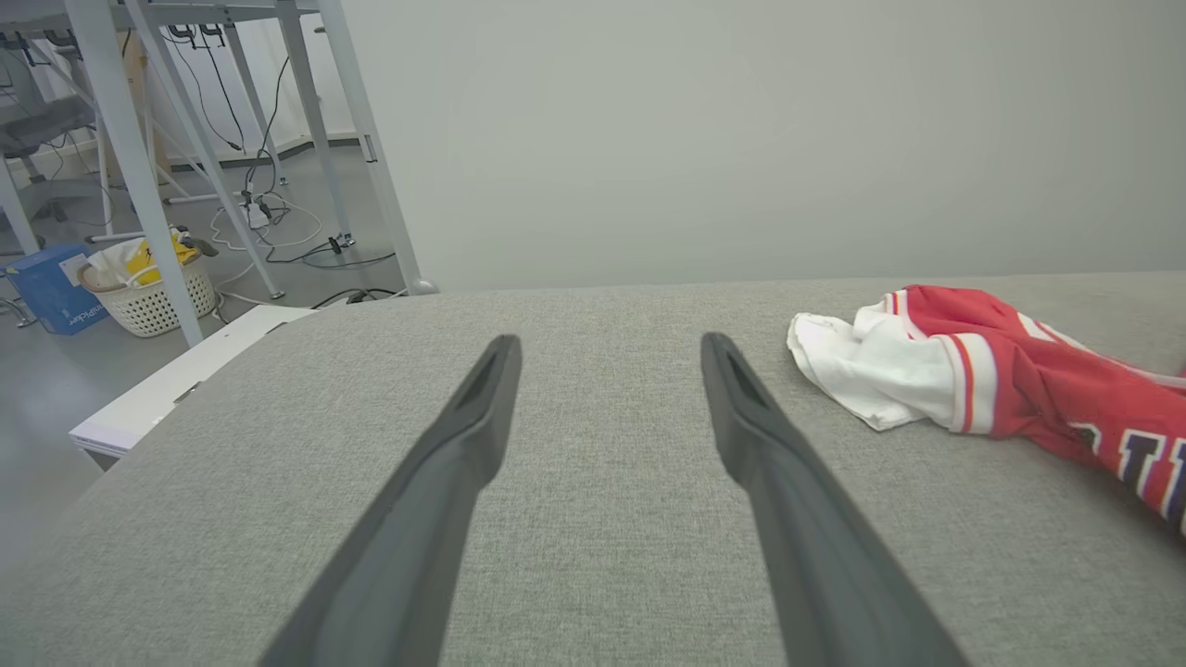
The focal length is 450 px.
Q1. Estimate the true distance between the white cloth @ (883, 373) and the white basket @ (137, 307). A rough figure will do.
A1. ~1471 millimeters

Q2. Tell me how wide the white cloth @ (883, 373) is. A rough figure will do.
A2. Best guess: 102 millimeters.

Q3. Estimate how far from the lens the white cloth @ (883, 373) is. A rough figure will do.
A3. The depth is 240 millimeters.

